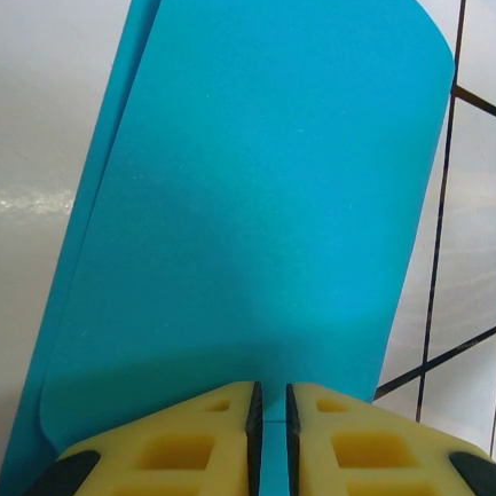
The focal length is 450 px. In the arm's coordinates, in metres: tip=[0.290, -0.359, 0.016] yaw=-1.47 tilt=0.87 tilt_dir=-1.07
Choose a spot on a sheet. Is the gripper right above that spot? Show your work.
Sheet: at (269, 189)
Where the gripper would land: (252, 392)
Gap right in the image ≈ 0.006 m
Gap up in the image ≈ 0.044 m
Image right, in the arm's axes = (cos(yaw), sin(yaw)) = (cos(-1.47), sin(-1.47)) = (0.101, -0.995)
Image up, in the arm's axes = (-sin(yaw), cos(yaw)) = (0.995, 0.101)
Move = gap right × image right + gap up × image up = 0.006 × (0.101, -0.995) + 0.044 × (0.995, 0.101) = (0.044, -0.002) m
Target = tip + move = (0.290, -0.359) + (0.044, -0.002) = (0.334, -0.361) m
Distance to move = √(0.044² + (-0.002)²) = 0.044 m
Lined up (within 0.02 m)? 0.044 ≥ 0.02, so no
